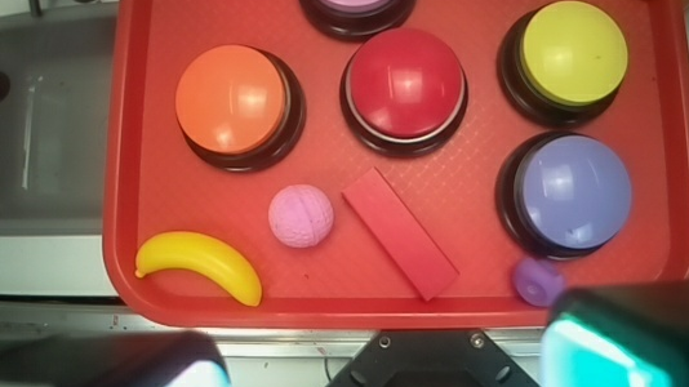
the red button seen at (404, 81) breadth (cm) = 8
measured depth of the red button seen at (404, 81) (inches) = 10
